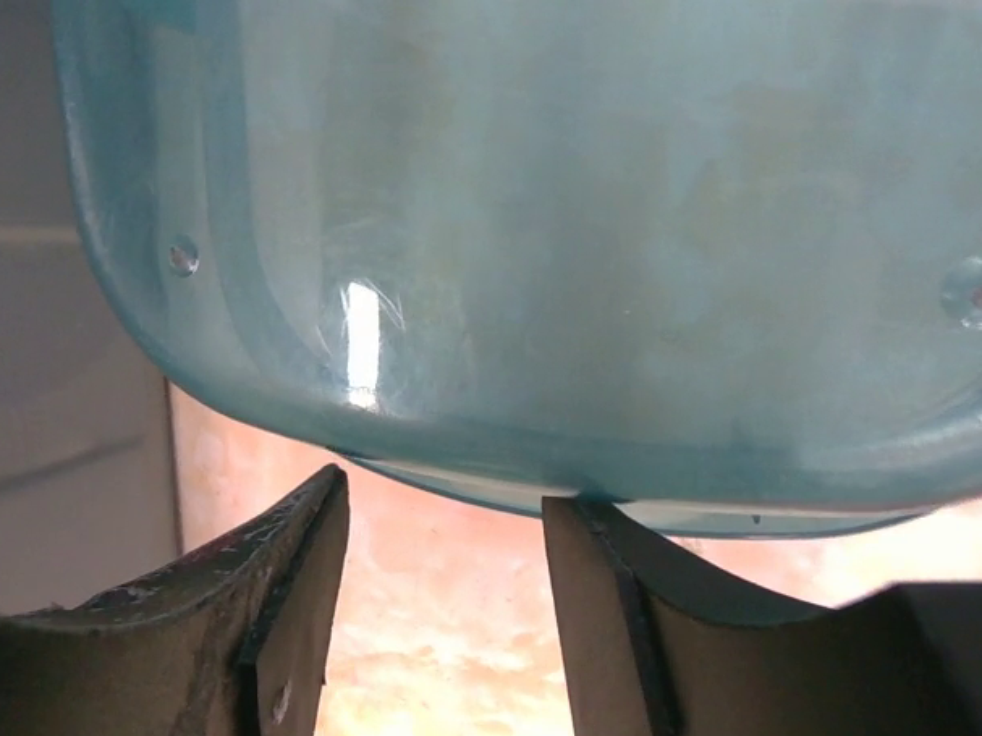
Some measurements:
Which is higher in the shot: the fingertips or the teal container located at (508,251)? the teal container located at (508,251)
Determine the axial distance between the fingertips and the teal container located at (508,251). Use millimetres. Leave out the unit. 68
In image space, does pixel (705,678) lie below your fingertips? yes
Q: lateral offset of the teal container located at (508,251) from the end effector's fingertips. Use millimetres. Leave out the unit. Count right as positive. +17
